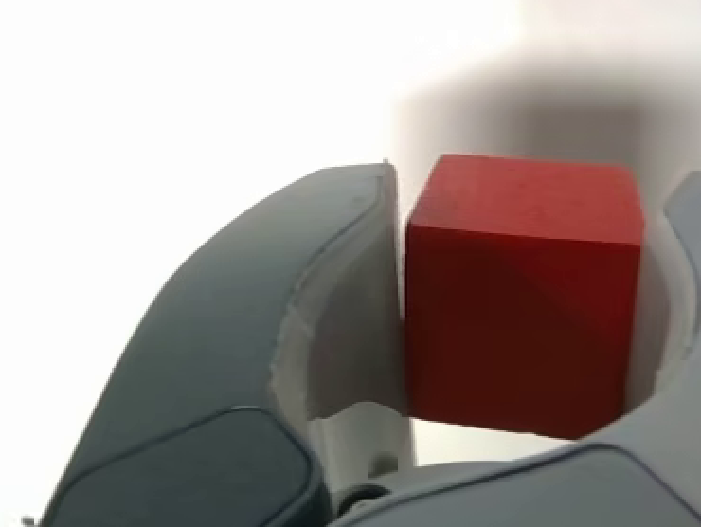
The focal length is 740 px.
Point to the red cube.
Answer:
(521,289)

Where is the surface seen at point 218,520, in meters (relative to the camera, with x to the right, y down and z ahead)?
(-0.011, 0.022, 0.066)

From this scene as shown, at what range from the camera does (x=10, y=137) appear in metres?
0.26

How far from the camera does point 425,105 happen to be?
0.730 feet

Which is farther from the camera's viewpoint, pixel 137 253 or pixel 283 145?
pixel 137 253

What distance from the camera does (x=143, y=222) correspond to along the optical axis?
0.866ft

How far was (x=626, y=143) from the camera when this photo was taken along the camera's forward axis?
21.7cm

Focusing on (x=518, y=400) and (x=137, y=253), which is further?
(x=137, y=253)

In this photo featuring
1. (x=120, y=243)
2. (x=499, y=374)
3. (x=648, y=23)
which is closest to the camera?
(x=499, y=374)

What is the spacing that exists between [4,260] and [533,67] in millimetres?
205

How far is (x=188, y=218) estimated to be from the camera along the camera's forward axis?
0.852 ft

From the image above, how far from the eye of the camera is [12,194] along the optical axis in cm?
26.8

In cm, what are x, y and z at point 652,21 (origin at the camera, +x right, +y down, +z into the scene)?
(8.4, -6.7, 19.8)

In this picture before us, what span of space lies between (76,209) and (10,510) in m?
0.18

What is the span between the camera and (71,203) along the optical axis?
0.870ft

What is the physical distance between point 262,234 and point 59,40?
0.17 m

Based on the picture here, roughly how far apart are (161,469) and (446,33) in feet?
0.56

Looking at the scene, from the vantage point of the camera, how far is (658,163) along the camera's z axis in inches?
8.57
